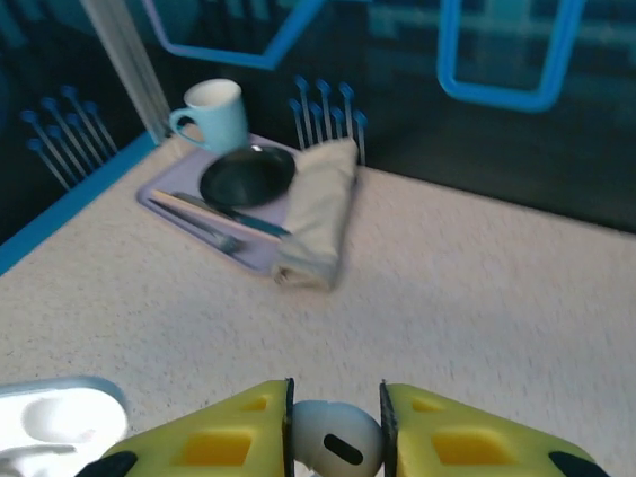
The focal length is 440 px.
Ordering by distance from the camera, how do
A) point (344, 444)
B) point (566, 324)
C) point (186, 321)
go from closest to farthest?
point (344, 444), point (566, 324), point (186, 321)

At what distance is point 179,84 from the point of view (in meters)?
0.78

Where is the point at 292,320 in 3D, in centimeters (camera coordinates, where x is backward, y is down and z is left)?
(-51.2, 9.5, 2.9)

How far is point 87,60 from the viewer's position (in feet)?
2.40

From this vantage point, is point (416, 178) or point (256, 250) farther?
point (416, 178)

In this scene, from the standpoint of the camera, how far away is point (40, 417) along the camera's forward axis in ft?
0.43

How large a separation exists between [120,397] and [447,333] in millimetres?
396

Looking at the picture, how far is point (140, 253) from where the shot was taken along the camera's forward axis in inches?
24.55

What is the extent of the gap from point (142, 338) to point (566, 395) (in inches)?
18.12

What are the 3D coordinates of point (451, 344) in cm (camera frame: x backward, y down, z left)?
(-46.3, 11.3, -14.2)

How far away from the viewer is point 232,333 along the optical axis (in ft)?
1.68

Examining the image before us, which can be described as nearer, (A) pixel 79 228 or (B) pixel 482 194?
(B) pixel 482 194

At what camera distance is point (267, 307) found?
20.86 inches

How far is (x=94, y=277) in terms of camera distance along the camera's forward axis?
604 mm

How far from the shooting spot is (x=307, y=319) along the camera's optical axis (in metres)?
0.51

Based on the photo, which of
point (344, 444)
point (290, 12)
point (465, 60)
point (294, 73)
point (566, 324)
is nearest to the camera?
point (344, 444)

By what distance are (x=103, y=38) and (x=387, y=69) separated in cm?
48.8

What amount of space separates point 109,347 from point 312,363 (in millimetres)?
244

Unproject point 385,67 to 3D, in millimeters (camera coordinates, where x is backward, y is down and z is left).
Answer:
(-554, -216, -85)

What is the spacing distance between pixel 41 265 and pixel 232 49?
420mm

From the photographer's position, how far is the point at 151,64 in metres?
0.79

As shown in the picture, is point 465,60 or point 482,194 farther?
point 482,194

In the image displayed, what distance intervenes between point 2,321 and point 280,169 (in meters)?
0.42
